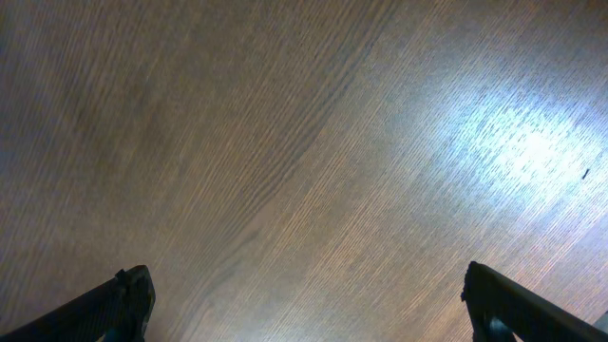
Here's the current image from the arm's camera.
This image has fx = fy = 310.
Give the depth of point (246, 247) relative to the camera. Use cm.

30.4 centimetres from the camera.

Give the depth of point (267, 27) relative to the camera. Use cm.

24.9 centimetres from the camera.

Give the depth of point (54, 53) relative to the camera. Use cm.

25.1 centimetres from the camera.

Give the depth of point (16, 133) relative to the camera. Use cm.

26.8 centimetres from the camera.

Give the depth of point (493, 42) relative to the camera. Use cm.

25.6 centimetres from the camera.

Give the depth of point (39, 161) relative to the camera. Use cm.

27.6 centimetres from the camera.

